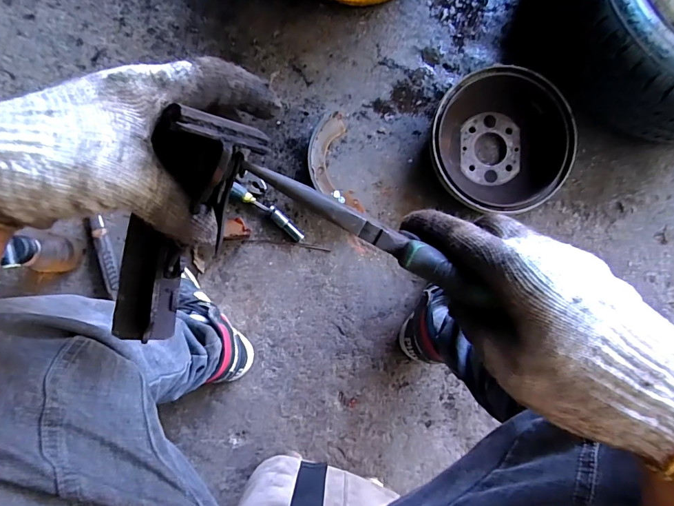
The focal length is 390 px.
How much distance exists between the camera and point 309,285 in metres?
0.721

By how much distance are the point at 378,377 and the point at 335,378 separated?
78 millimetres

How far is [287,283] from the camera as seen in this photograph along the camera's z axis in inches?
28.43

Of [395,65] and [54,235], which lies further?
[395,65]

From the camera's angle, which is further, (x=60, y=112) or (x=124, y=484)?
(x=124, y=484)

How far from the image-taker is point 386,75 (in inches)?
28.81

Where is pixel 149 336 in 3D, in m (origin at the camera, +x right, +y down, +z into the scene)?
(-0.137, 0.061, 0.299)

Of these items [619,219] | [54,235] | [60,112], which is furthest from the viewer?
[619,219]

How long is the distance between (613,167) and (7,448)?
0.916 meters

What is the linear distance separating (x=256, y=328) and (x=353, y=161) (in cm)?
35.2

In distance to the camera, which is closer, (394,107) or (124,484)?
(124,484)

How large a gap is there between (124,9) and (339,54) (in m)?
0.395

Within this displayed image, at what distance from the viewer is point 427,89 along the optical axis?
2.395 ft

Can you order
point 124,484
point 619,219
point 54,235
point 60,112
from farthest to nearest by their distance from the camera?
point 619,219
point 54,235
point 124,484
point 60,112

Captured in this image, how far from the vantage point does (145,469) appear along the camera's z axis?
0.300 metres

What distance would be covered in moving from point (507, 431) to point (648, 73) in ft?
1.973

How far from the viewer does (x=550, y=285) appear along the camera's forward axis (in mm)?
168

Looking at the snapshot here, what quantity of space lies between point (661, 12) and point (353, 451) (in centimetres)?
89.4

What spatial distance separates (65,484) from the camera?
0.254 metres

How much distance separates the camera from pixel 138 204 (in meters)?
0.192

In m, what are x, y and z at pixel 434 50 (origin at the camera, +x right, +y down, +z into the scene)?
(0.188, -0.384, 0.736)

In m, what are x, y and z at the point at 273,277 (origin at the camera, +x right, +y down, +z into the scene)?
(-0.113, 0.044, 0.723)

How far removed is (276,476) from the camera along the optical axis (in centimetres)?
54.9
